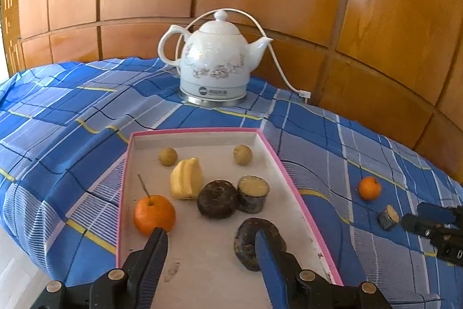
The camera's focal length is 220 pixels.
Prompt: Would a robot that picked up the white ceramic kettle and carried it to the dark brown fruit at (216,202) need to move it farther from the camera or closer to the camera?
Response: closer

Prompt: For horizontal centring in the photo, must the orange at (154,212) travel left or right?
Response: right

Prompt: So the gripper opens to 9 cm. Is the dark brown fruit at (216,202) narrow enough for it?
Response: yes

